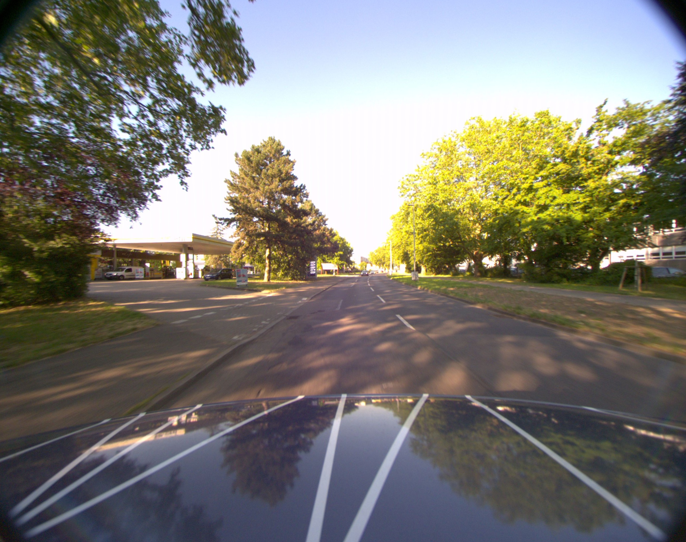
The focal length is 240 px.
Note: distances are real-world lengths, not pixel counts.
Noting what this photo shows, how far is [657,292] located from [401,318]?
59.9 ft

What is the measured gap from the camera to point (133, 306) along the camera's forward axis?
35.2 ft

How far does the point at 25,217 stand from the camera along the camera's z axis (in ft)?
30.0

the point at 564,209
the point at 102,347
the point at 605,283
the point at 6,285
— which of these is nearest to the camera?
the point at 102,347

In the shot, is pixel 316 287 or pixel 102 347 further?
pixel 316 287

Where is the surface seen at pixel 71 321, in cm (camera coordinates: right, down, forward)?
(-797, 139, 702)

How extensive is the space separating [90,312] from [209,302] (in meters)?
4.26

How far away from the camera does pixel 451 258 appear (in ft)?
157

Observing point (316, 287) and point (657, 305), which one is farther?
point (316, 287)

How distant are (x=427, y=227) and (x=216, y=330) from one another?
29138mm

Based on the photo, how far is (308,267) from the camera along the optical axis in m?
37.5

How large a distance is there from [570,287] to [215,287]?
29.9 m

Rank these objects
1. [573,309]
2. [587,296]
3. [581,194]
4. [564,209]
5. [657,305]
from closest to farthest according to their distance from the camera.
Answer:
[573,309]
[657,305]
[587,296]
[564,209]
[581,194]

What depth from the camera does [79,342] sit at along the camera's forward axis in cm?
545

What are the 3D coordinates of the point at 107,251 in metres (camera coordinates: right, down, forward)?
(-11.21, -1.07, 11.37)

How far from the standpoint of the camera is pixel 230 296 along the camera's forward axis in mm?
14812

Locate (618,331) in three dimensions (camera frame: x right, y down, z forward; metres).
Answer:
(7.73, 1.63, 6.79)

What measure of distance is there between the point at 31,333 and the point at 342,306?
9.55 m

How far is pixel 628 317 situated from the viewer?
8.71 meters

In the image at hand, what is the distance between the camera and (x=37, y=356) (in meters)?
4.59

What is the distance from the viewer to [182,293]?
16.4 meters

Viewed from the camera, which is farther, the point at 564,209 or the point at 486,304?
the point at 564,209

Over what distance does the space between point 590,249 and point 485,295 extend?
8621mm
